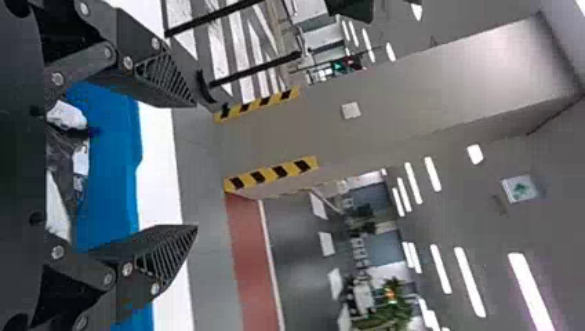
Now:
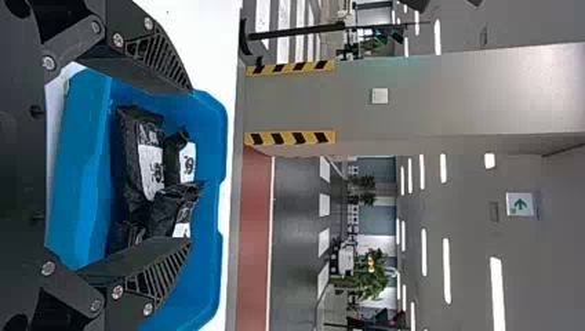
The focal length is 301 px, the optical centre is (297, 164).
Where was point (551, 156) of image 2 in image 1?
[536, 131]
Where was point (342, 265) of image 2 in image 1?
[362, 304]
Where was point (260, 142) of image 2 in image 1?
[241, 186]
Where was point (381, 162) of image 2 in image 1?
[373, 189]
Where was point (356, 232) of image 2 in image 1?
[367, 265]
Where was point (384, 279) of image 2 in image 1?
[408, 308]
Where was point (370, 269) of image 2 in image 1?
[391, 301]
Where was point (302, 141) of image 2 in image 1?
[284, 174]
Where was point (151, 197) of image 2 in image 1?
out of view
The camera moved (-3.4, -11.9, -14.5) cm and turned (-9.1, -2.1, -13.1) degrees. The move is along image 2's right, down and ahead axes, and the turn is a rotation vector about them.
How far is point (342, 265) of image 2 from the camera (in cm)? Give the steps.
Same point in image 1: (362, 304)
Lens distortion: small
With the camera's turn undone = (362, 304) rotated by (9.1, 2.1, 13.1) degrees = (343, 262)
Shift in y = 262 - 265 = -3 px, too small to triangulate
Estimated depth ≈ 893.9 cm
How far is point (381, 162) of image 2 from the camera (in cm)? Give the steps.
Same point in image 1: (373, 189)
Lens distortion: small
With the camera's turn undone = (373, 189) rotated by (9.1, 2.1, 13.1) degrees = (382, 159)
Shift in y = 159 - 162 = -3 px, too small to triangulate
Estimated depth ≈ 1097.4 cm
